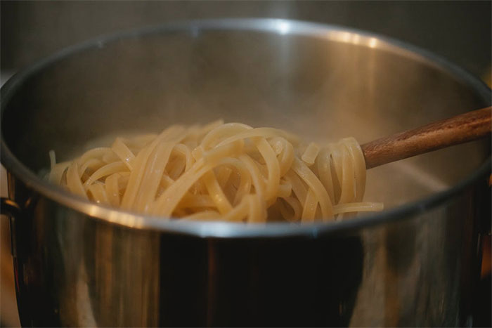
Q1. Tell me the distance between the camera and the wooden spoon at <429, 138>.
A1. 38.8 centimetres

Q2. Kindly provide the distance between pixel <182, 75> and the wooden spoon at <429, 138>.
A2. 15.6 centimetres

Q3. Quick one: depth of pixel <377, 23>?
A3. 57.9 centimetres

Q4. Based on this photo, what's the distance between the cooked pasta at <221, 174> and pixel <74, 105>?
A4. 10.6 centimetres

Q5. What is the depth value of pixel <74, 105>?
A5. 45.7 centimetres

